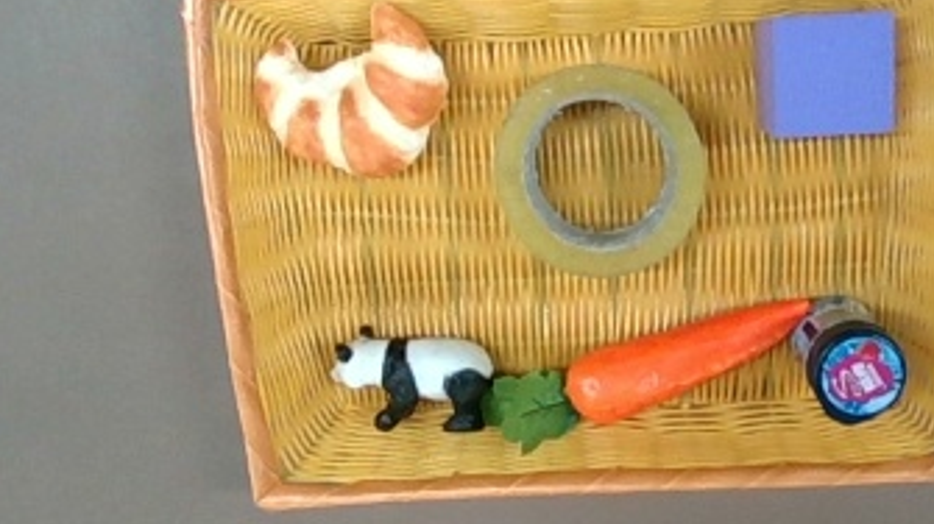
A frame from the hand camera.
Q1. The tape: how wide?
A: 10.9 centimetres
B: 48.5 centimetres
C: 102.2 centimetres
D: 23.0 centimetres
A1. A

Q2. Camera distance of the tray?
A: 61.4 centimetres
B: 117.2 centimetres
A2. A

